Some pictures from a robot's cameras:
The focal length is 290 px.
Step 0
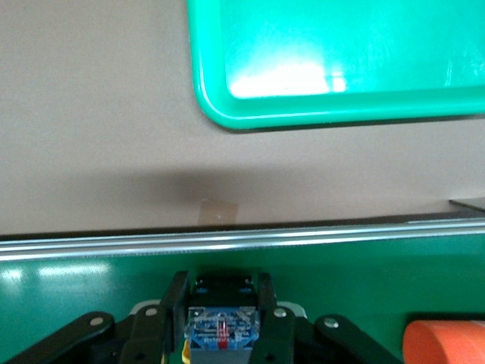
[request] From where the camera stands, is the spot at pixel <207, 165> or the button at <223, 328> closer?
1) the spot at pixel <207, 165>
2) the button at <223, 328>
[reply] 2
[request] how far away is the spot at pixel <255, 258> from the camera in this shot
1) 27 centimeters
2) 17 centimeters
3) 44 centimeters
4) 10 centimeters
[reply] 2
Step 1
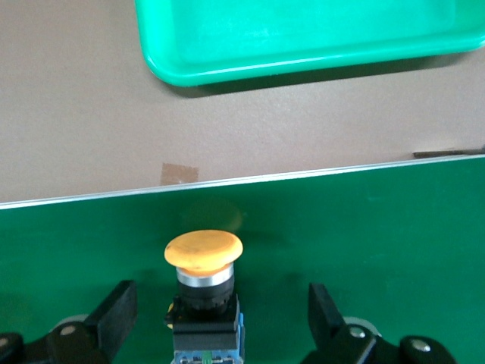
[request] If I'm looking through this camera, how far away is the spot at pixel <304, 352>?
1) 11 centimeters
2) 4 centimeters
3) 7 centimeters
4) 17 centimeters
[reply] 4
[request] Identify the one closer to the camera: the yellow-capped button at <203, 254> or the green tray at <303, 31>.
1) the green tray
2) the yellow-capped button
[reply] 2
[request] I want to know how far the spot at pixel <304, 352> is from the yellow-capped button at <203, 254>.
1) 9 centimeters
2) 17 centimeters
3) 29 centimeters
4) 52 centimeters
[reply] 1
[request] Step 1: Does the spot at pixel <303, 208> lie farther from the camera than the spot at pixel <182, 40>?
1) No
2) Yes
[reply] 1
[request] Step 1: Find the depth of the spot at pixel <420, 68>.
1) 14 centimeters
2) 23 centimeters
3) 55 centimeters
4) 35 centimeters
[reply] 2
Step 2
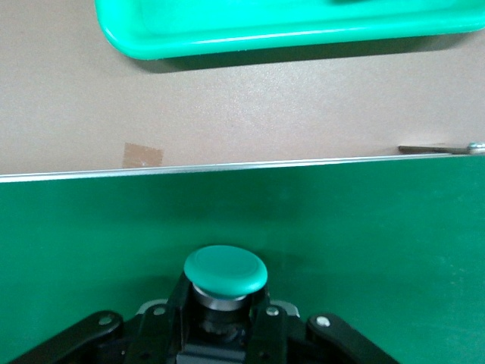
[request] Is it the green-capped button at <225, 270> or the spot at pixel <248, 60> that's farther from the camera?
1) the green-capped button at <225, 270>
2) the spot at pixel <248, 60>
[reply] 2
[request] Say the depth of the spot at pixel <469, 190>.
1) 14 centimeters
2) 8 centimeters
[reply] 1
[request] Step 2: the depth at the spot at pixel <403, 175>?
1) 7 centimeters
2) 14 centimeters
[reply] 2
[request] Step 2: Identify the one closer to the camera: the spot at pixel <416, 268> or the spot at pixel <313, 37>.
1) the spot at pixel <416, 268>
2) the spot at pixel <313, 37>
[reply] 1
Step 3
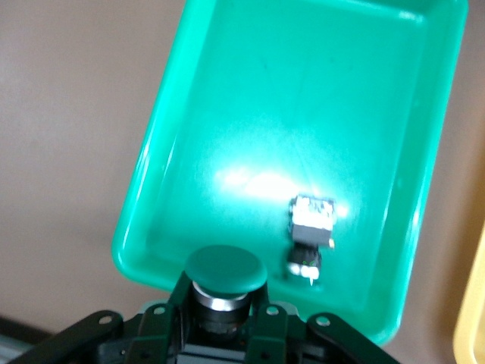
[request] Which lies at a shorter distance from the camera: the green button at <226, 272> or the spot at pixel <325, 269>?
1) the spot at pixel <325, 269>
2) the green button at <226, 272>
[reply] 2
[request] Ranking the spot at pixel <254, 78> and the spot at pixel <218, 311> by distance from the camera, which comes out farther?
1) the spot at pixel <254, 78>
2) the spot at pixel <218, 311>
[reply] 1
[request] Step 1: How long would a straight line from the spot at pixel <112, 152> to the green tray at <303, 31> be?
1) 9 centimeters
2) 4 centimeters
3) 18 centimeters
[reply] 3
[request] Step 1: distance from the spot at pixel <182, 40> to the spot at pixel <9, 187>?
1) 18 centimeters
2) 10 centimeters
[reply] 1
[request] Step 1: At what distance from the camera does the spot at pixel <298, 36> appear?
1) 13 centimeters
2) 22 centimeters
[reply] 2
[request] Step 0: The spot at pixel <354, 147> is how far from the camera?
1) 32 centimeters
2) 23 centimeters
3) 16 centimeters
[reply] 2
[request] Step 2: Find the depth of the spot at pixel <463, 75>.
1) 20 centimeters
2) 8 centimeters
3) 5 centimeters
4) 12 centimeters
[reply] 1
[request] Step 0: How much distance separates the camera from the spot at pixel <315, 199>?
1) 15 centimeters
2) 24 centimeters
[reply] 2
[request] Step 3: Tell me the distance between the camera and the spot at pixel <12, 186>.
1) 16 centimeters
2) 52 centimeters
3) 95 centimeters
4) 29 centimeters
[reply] 4
